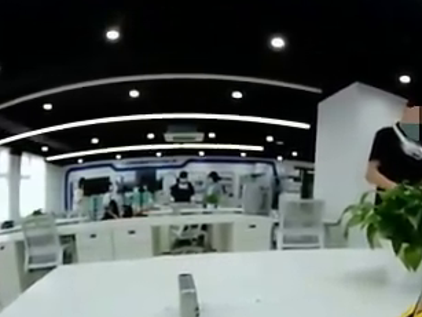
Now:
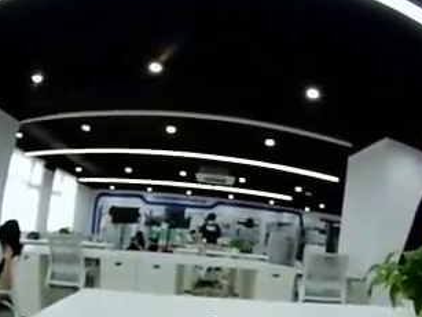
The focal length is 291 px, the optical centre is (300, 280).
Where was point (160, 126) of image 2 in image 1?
[123, 92]
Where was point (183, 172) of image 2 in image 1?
[151, 135]
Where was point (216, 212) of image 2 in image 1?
[187, 170]
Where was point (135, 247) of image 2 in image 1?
[109, 216]
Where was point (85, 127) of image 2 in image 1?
[47, 106]
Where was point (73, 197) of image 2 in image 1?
[42, 178]
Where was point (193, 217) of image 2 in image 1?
[164, 177]
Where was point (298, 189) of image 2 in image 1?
[270, 139]
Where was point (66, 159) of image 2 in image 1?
[31, 141]
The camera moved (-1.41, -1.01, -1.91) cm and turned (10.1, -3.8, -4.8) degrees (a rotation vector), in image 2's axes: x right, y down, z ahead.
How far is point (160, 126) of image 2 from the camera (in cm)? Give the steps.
In image 1: (123, 92)
Lens distortion: too large to triangulate
Depth: about 370.6 cm
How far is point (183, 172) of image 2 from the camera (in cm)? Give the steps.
In image 1: (151, 135)
Lens distortion: too large to triangulate
Depth: about 534.5 cm
